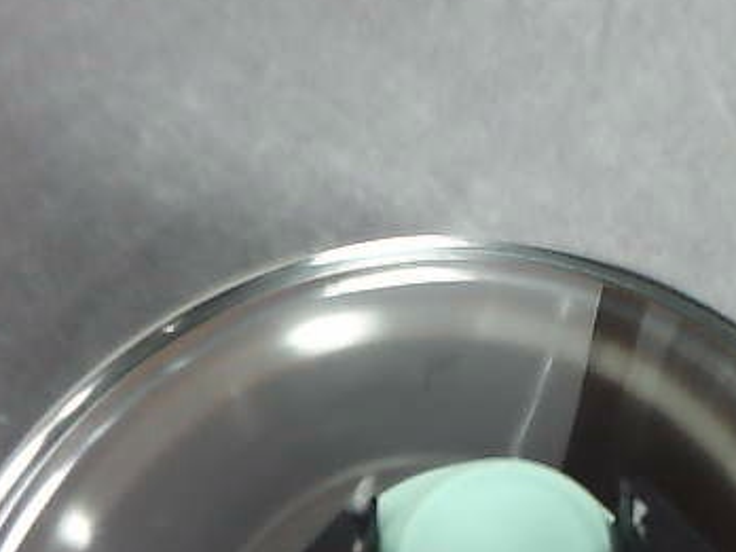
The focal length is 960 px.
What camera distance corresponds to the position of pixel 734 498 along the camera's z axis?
16.9cm

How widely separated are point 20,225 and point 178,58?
90mm

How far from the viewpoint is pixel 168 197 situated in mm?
369

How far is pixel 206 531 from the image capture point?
16.8cm

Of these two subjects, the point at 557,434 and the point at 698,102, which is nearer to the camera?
the point at 557,434

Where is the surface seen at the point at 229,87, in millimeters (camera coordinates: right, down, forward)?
(-54, -74, 392)

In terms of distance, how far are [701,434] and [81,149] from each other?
27.7cm

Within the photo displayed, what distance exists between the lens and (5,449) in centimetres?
32.7

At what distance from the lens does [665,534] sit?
102mm

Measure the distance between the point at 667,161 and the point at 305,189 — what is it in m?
0.14

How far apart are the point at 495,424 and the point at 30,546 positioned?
84 millimetres

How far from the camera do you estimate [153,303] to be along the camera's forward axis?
1.145ft

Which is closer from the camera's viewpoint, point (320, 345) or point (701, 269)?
point (320, 345)

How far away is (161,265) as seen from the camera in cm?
35.6

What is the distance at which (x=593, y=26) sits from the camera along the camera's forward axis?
1.323 ft

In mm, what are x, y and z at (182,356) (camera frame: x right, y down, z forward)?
(-31, 14, 171)

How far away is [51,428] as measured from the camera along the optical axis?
0.16m

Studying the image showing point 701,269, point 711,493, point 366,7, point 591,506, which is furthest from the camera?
point 366,7

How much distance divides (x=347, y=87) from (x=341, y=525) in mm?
299

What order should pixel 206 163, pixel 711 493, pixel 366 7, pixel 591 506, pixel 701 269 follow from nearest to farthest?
pixel 591 506 < pixel 711 493 < pixel 701 269 < pixel 206 163 < pixel 366 7

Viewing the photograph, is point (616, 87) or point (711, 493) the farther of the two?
point (616, 87)

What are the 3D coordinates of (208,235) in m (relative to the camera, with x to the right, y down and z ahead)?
(-0.057, -0.015, 0.361)

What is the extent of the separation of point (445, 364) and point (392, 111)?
21.6 centimetres
